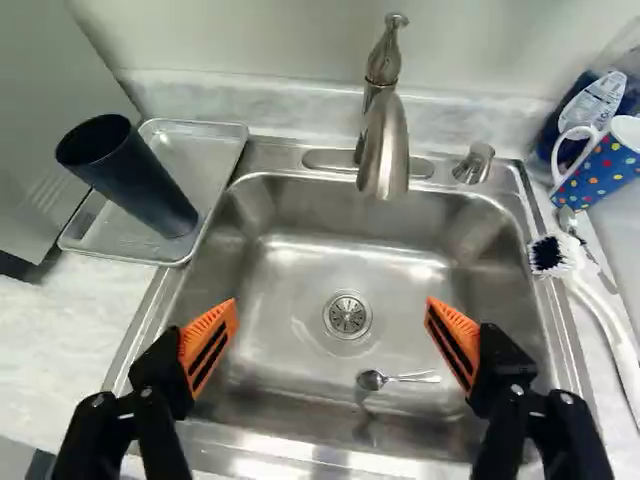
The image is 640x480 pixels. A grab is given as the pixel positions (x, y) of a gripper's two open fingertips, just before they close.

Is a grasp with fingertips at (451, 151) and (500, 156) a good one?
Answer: Yes

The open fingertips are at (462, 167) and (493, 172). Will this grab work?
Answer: Yes

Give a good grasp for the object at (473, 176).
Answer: [[458, 158], [499, 167]]

